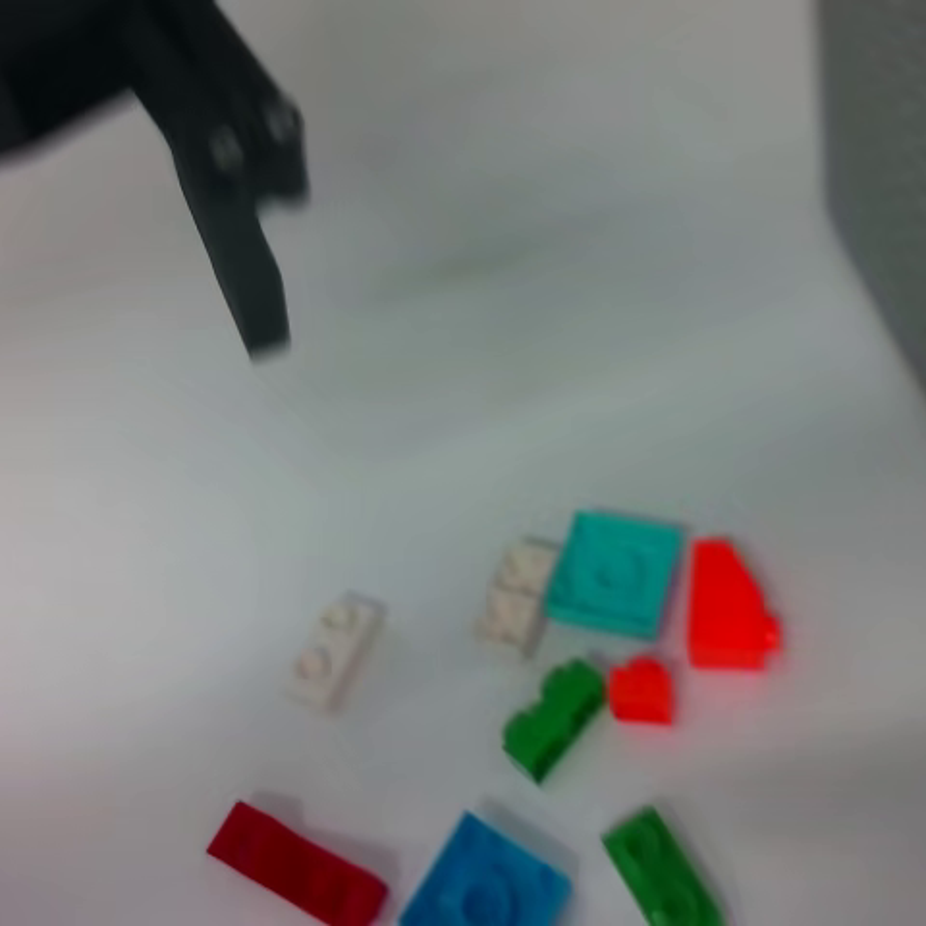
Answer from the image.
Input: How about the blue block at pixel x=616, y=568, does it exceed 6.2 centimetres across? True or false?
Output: False.
